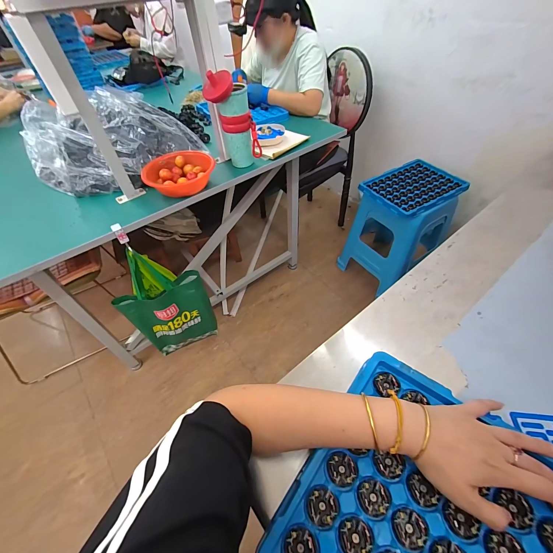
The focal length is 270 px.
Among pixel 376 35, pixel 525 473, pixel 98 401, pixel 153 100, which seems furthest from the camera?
pixel 153 100

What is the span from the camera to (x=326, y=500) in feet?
0.944

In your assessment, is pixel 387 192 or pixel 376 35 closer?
pixel 387 192

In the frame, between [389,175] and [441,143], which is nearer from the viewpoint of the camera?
[389,175]

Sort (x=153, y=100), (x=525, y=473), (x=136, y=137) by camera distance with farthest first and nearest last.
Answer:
1. (x=153, y=100)
2. (x=136, y=137)
3. (x=525, y=473)

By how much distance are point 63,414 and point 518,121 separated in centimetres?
219.8

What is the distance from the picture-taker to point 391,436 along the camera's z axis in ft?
0.897

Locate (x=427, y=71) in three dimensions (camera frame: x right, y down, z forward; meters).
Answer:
(0.681, -0.928, 1.230)

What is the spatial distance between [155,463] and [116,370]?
3.788 ft

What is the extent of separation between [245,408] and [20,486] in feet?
3.998

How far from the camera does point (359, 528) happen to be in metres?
0.273

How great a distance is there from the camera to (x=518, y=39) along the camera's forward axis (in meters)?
0.988

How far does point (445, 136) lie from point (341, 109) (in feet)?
1.735

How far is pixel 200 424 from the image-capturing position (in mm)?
269

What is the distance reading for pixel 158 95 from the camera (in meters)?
1.492

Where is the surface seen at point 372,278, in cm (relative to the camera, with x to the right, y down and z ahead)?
(49.3, 1.2, 139.8)

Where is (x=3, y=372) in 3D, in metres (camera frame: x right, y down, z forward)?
(-1.237, 0.432, 1.231)

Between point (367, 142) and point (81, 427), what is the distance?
1.943 m

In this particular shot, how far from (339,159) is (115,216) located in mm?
1128

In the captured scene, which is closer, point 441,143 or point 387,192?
point 387,192

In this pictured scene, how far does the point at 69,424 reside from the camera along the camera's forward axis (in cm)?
105.8

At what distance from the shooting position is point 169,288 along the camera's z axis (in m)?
0.864

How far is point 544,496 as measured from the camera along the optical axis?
0.847ft
